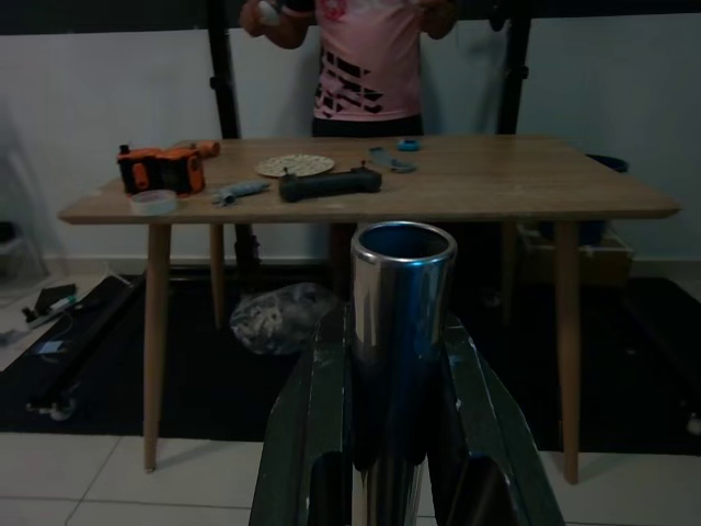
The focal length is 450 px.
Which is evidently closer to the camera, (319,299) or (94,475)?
(94,475)

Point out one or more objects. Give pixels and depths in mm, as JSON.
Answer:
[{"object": "person", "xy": [367, 60], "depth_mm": 1160}, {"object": "wooden table", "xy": [548, 192], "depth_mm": 821}, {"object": "shiny broom handle", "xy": [402, 330], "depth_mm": 72}]

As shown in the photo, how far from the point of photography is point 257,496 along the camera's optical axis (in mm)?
62

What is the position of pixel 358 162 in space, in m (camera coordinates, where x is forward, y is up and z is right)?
(1.032, 0.232, 0.012)

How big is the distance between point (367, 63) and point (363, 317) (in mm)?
1213

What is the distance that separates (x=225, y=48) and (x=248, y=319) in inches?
33.35

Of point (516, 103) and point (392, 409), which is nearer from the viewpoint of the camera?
point (392, 409)

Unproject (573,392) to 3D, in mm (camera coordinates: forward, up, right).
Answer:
(956, -282, 476)

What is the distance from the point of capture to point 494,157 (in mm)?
1043

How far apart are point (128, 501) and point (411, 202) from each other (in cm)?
92.7

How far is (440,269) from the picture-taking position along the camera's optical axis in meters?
0.07

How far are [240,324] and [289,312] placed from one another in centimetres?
17.1

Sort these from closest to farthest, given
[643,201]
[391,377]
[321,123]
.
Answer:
[391,377]
[643,201]
[321,123]

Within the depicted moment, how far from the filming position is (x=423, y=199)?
2.637 ft

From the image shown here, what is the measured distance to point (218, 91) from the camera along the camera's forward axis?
1.36m

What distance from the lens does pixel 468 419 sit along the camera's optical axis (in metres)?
0.07

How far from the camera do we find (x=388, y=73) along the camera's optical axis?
1182 mm

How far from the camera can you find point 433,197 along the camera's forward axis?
81.3 centimetres
